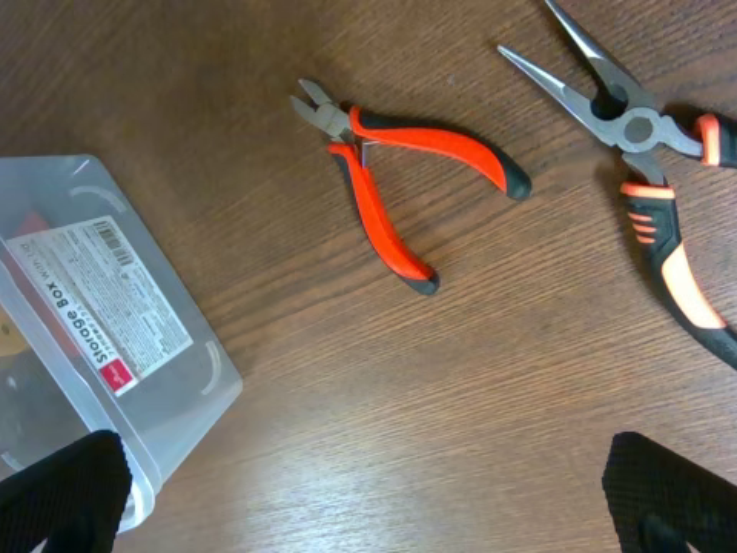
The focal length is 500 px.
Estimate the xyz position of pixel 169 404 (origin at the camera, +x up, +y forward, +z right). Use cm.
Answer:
(-6.3, 24.3, -9.8)

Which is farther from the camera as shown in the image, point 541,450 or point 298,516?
point 298,516

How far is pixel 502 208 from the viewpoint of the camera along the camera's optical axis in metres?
0.221

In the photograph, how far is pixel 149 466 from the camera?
0.218 metres

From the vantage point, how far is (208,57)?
0.799 feet

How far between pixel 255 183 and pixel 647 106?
17.8 cm

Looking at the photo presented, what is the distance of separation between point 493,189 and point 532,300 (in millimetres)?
54

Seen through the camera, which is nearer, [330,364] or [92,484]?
[92,484]

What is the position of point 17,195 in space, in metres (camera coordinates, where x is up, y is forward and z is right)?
(0.037, 0.222, -0.159)

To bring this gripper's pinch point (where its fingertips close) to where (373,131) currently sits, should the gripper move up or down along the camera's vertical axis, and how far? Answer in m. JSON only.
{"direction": "up", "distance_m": 0.098}

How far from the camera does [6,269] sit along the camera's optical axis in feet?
0.661

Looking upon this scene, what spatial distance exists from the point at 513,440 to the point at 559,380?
0.043m

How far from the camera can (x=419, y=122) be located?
0.723 ft

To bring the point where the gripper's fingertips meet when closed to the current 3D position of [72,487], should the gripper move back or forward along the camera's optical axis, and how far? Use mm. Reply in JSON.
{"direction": "back", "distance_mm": 17}

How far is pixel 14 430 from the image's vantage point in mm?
409

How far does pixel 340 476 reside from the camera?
306 millimetres

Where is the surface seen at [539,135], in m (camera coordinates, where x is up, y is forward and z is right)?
(0.058, 0.207, 0.071)

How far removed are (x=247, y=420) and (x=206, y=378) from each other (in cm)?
5.5

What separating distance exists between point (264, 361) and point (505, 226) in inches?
6.30

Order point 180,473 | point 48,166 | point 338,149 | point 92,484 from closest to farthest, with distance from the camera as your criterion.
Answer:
point 92,484
point 338,149
point 48,166
point 180,473

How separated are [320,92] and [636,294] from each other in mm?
165

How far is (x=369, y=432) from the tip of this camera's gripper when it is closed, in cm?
20.1

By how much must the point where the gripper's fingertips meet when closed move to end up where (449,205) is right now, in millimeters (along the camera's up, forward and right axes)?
(67, 134, 38)

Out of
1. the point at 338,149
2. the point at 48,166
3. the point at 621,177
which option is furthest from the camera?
the point at 48,166

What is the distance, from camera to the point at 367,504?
30.6cm

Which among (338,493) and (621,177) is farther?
(338,493)

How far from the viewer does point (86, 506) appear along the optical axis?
0.081 meters
